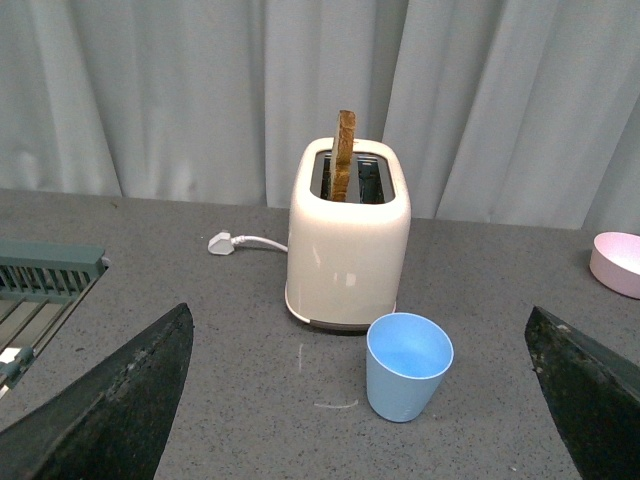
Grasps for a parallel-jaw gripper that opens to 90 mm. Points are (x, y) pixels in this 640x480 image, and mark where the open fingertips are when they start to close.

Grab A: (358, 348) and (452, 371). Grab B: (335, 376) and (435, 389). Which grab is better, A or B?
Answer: A

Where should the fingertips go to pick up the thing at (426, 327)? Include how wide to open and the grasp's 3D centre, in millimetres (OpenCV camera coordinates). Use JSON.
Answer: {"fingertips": [[358, 348], [452, 377]], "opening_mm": 90, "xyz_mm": [81, 111, 379]}

